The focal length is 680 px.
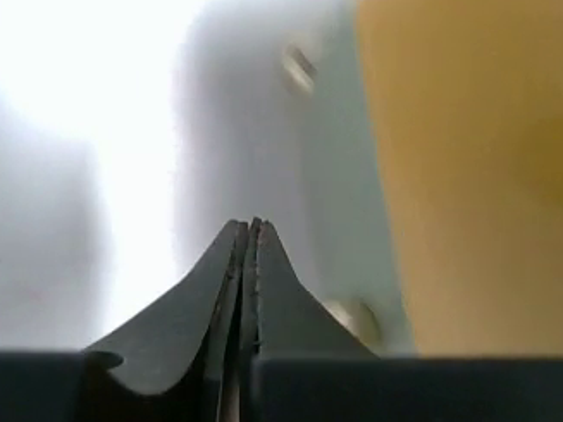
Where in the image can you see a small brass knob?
(357, 324)

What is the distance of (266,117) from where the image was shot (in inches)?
10.09

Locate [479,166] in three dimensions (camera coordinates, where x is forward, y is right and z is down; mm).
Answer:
(132, 39, -9)

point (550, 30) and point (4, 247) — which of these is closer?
point (550, 30)

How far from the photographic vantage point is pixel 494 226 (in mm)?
133

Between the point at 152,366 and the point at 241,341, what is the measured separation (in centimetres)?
1.5

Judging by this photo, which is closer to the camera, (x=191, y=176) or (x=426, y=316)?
(x=426, y=316)

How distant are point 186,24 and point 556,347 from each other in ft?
0.546

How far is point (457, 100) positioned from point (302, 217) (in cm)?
14.5

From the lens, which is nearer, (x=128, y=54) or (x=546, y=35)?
(x=546, y=35)

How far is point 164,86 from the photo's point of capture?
9.43 inches

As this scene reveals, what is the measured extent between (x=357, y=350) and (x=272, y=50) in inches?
7.29

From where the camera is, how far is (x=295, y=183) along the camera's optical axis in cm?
26.7

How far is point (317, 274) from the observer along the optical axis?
11.04 inches

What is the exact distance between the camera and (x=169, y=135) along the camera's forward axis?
0.244 meters

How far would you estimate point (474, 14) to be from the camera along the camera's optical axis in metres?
0.120

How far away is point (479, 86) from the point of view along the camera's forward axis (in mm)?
125

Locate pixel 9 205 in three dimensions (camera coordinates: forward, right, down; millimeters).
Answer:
(230, -93, -2)
